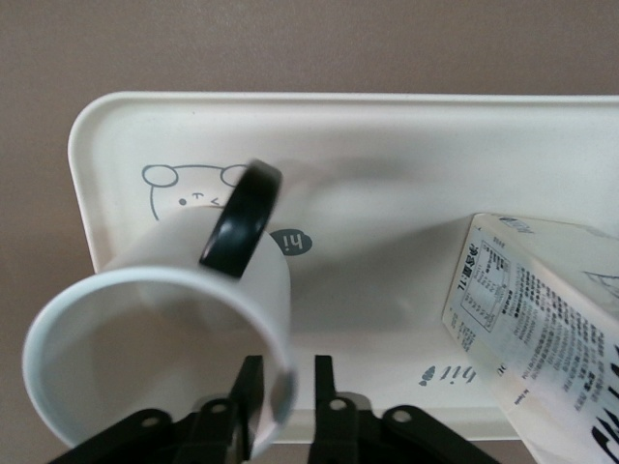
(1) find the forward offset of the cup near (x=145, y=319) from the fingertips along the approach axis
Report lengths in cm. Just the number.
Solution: 4.8
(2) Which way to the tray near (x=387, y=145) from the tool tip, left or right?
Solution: right
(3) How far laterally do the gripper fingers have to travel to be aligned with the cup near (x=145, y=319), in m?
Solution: 0.084 to the left
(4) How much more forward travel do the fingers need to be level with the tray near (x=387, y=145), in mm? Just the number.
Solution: 37
